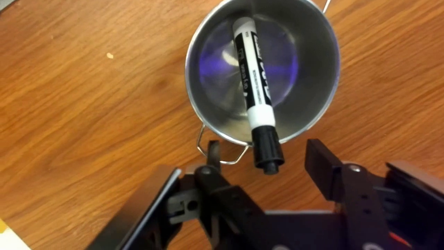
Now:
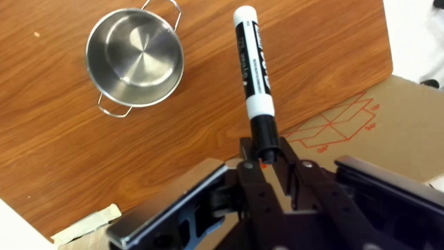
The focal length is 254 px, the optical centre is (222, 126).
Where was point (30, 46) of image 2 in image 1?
[101, 72]
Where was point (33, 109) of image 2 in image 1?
[101, 156]
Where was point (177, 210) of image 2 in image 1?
on the gripper
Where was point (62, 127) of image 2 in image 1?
[136, 179]
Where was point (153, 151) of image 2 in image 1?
hidden
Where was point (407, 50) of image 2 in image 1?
out of view
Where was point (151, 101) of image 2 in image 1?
hidden
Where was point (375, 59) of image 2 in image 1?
out of view
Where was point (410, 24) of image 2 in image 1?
out of view
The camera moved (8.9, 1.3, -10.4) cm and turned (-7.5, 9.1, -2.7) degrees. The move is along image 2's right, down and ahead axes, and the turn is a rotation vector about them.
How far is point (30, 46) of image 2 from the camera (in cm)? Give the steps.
Same point in image 1: (101, 72)
Lens distortion: small
Corrected for the turn = (101, 72) rotated by (7.5, -9.1, 2.7) degrees = (44, 21)
Parallax in y = 21 - 46 = -25 px
Pixels from centre = 21 - 126 = -105 px
Depth = (focal length × move down - pixels from centre × move ahead) / parallax = (254 × 1.3 - (-105) × (-10.4)) / (-25) = (330.2 - 1092) / (-25) = -761.8 / (-25) = 30.5 cm
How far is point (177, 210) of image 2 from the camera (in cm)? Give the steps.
Same point in image 1: it moves with the camera, so can't triangulate
Depth ≈ 9.5 cm
